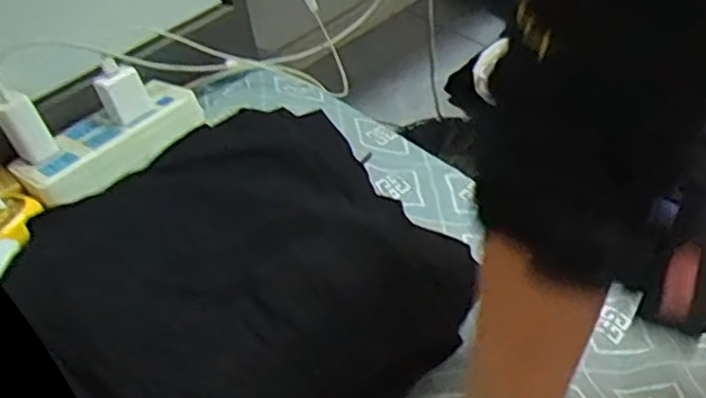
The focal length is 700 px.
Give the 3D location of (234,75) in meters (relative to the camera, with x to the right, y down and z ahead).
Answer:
(-0.142, -0.148, 0.838)

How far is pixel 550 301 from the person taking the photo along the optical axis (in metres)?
0.34

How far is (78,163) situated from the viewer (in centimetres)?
70.1

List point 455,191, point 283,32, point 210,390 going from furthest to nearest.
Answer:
point 283,32, point 455,191, point 210,390

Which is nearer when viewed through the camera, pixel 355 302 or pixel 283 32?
pixel 355 302

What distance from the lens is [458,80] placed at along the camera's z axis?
63.82 inches

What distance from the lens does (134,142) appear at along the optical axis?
73.1 cm

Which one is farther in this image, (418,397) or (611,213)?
(611,213)

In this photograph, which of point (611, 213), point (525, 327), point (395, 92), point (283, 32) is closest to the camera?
point (525, 327)

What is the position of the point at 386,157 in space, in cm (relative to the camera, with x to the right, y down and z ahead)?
(3.4, -4.3, 72.7)

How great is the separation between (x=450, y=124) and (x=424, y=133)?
46mm

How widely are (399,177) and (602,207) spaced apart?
26.9 cm

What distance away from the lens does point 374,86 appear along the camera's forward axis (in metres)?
1.55

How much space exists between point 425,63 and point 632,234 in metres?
0.87

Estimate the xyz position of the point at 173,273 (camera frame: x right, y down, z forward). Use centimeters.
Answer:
(-12.4, 5.2, 48.4)

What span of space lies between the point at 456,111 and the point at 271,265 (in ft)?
3.95

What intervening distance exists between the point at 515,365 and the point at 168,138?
1.704 feet

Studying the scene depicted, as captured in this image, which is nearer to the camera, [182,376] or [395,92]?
[182,376]

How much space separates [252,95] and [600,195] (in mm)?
426

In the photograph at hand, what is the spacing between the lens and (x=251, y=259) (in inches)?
19.48

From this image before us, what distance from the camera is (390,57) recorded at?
5.204 feet

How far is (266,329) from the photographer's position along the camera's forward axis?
47.2 cm

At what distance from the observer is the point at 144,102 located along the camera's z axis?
75.8cm
